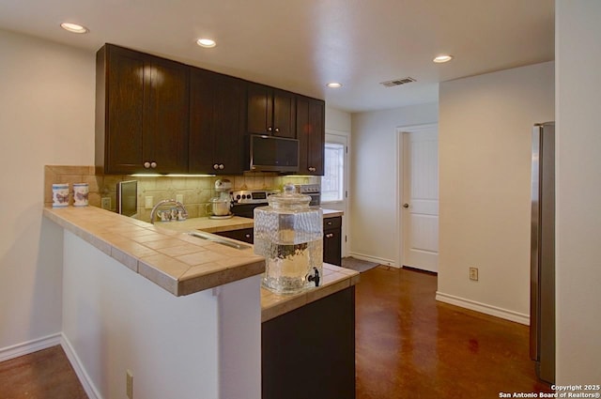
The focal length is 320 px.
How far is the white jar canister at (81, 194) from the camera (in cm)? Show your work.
Opposite edges: (80, 183), (80, 206)
True size ≈ 18.0 cm
Apparent size = 206 - 183 = 23 px
Depth = focal length * true size / apparent size = 320 * 18.0 / 23 = 250.4 cm
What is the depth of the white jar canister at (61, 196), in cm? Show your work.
Opposite edges: (60, 183), (60, 207)
True size ≈ 17.5 cm
Apparent size = 207 - 183 = 24 px
Depth = focal length * true size / apparent size = 320 * 17.5 / 24 = 233.3 cm
